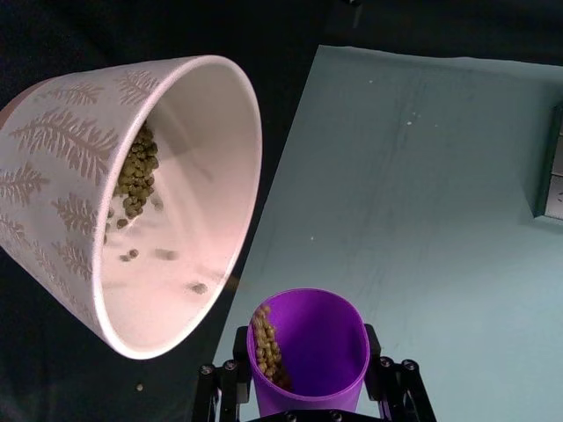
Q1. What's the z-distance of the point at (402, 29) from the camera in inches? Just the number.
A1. 30.6

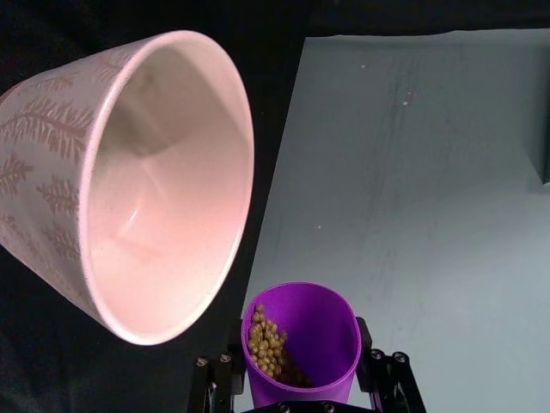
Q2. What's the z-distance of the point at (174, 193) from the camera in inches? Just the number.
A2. 8.6

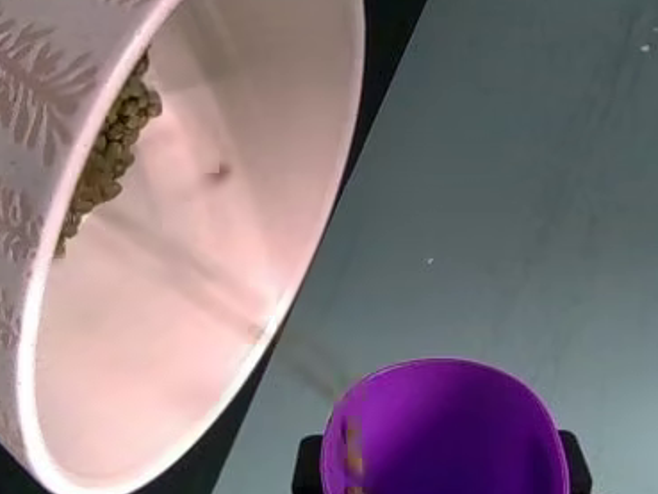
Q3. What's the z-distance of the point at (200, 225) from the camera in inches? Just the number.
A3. 8.8

